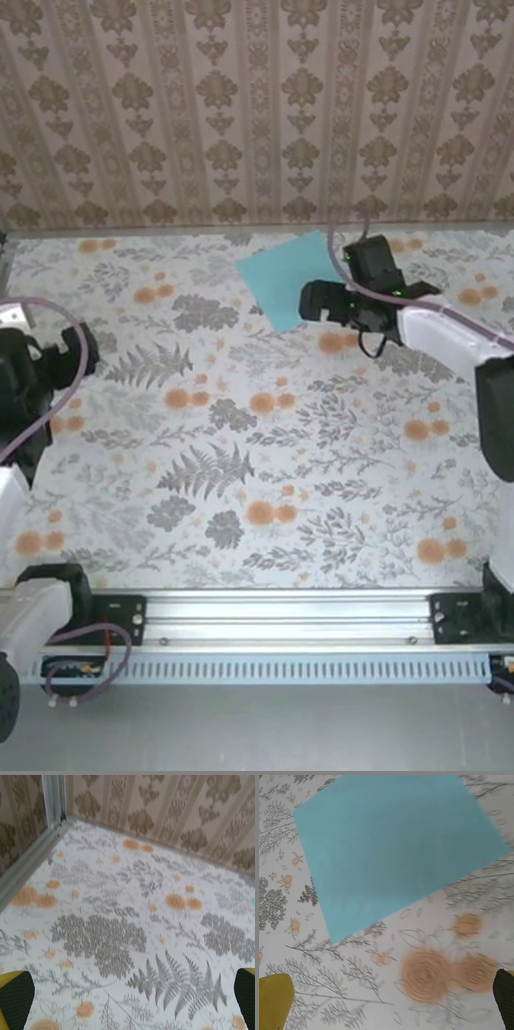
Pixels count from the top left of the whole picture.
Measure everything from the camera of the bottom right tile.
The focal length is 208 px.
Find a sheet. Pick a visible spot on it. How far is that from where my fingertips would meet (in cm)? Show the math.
Where the fingertips would meet: at (395, 981), depth ~ 9.3 cm
Sheet: at (396, 844), depth ~ 21.3 cm
Ahead = object depth - fingertip depth = 21.3 - 9.3 = 12.0 cm
Right of the fingertips ~ 0.3 cm
Down from the fingertips ~ -9.5 cm
Distance = sqrt(ahead**2 + right**2 + down**2) = sqrt(12.0**2 + 0.3**2 + (-9.5)**2) = 15.3 cm
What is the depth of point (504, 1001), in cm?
8.6
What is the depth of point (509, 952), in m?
0.161
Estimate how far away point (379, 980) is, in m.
0.191
